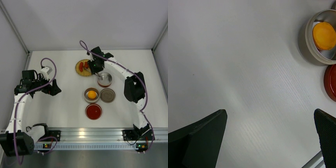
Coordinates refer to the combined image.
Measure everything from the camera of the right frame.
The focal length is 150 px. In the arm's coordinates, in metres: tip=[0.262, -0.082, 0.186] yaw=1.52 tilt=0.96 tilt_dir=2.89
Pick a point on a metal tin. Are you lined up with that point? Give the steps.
Metal tin: at (308, 39)
Going straight down, the gripper lands at: (247, 107)
Gap right in the picture ≈ 0.120 m
Gap up in the picture ≈ 0.139 m
Picture right, in the arm's axes = (cos(yaw), sin(yaw)) = (cos(1.52), sin(1.52)) = (0.051, 0.999)
Picture up, in the arm's axes = (-sin(yaw), cos(yaw)) = (-0.999, 0.051)
Move = gap right · picture right + gap up · picture up = 0.120 · (0.051, 0.999) + 0.139 · (-0.999, 0.051) = (-0.133, 0.127) m
Target = tip + move = (0.262, -0.082) + (-0.133, 0.127) = (0.129, 0.045) m
Length of the move = √((-0.133)² + 0.127²) = 0.184 m
Lined up (within 0.02 m)? 0.184 ≥ 0.02, so no
